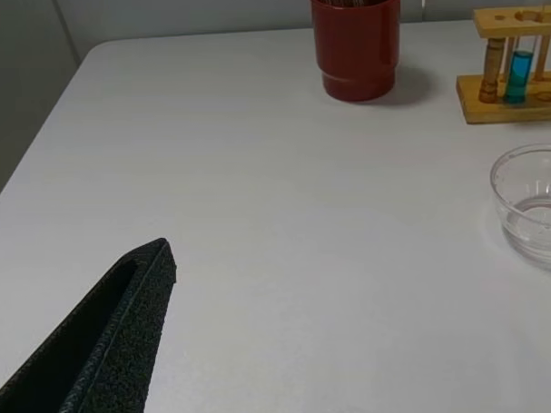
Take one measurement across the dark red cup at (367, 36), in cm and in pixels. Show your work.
Actual span ~ 7.3 cm
Opposite edges: (316, 43), (398, 33)
Span in pixels = sqrt((398 - 316)**2 + (43 - 33)**2) = 83 px
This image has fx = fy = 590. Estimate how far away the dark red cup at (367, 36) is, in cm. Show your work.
Depth = focal length * actual span / span in pixels = 590 * 7.3 / 83 = 51.9 cm
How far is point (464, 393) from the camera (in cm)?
32.3
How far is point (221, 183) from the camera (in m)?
0.464
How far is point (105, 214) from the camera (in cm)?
44.7
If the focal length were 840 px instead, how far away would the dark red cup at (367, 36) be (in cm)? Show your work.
Depth = focal length * actual span / span in pixels = 840 * 7.3 / 83 = 73.9 cm
